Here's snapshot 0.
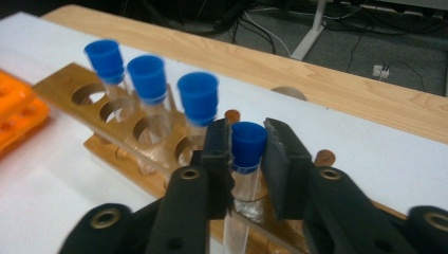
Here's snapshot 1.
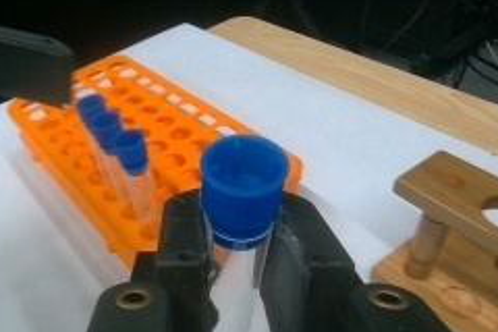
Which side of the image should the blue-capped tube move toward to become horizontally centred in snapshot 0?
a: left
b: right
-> b
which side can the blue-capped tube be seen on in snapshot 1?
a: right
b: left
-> b
